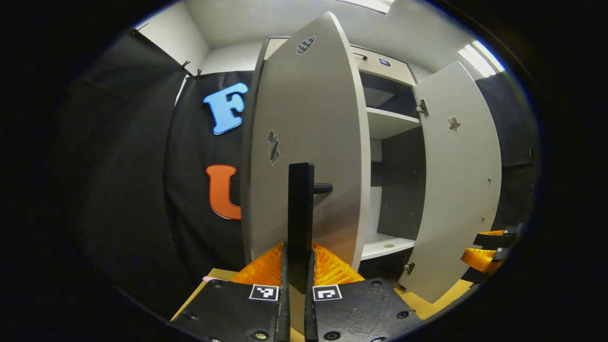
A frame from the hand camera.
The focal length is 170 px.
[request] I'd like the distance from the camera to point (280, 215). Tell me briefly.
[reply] 19.5 centimeters, roughly.
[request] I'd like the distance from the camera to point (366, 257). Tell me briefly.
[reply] 32.4 centimeters, roughly.
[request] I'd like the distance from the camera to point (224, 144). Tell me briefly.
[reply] 67.9 centimeters, roughly.
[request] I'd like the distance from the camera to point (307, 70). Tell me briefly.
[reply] 17.6 centimeters, roughly.
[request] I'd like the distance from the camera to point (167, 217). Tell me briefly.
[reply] 52.6 centimeters, roughly.
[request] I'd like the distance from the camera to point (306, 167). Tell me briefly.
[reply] 11.7 centimeters, roughly.
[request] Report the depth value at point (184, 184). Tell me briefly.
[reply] Roughly 58.9 centimeters from the viewpoint.
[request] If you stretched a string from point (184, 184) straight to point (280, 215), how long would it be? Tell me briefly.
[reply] Around 64.8 centimeters.
